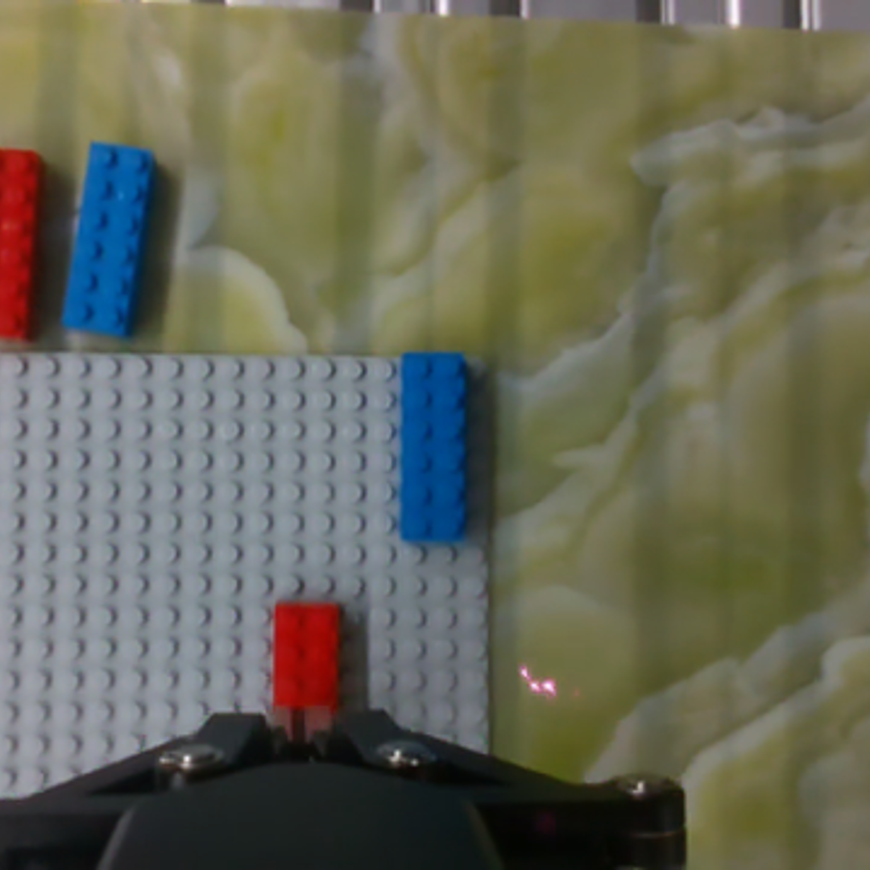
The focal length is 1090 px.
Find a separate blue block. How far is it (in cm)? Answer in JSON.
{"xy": [117, 182], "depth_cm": 27.7}
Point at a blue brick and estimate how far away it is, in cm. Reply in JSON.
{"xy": [436, 373], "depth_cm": 27.7}
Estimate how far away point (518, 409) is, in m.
0.287
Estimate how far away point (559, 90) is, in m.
0.292
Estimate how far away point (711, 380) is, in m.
0.289
